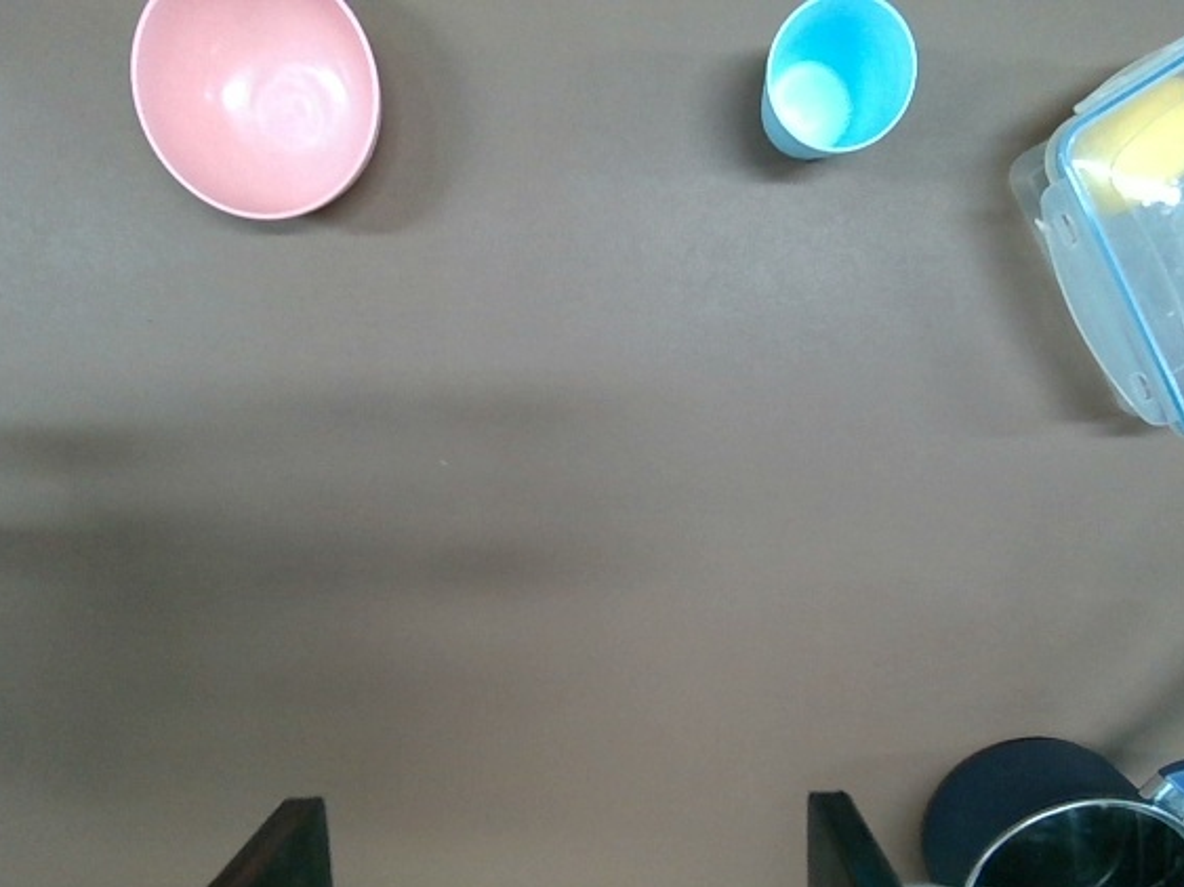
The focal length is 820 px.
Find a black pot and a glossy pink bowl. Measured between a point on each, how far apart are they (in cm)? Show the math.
Black pot: pixel (1073, 843), depth ≈ 57.2 cm
Glossy pink bowl: pixel (255, 99), depth ≈ 47.7 cm
Gap across the image ≈ 72.0 cm
Depth gap = 57.2 - 47.7 = 9.5 cm
Straight-line distance = √(gap across the image² + depth gap²) = √(72.0² + 9.5²) = 72.6 cm
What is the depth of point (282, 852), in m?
0.129
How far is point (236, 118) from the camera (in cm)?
47.7
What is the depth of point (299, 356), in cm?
52.5
